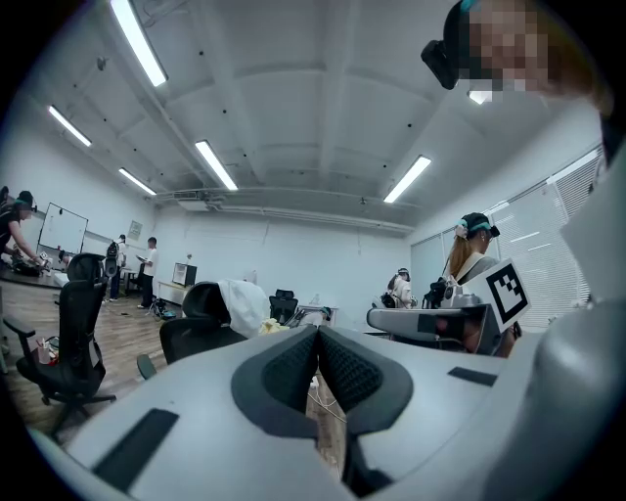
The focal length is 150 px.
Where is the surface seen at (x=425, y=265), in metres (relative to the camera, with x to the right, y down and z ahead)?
(2.716, 0.334, 3.092)

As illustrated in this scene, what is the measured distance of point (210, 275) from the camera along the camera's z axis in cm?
366.5

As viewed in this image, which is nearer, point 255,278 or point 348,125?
point 348,125

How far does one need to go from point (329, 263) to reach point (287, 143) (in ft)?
10.001

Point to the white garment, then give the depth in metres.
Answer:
(245, 304), 0.540 metres

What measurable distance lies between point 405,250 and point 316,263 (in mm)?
2719

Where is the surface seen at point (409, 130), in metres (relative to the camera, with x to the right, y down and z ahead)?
(1.738, -2.226, 1.969)

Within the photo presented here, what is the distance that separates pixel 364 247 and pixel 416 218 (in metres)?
1.711

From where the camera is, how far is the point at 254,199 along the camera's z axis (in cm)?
411.5

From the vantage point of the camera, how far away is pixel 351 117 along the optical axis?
201.9cm

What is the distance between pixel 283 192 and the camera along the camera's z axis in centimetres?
417.1

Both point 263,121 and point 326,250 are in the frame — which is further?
point 326,250

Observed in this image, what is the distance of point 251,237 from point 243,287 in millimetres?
3754

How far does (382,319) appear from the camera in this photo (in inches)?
6.56

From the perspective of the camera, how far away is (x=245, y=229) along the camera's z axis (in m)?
4.022

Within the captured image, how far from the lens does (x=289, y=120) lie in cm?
219.0

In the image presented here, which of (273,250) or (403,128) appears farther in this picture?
(273,250)

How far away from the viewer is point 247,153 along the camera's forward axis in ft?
9.337
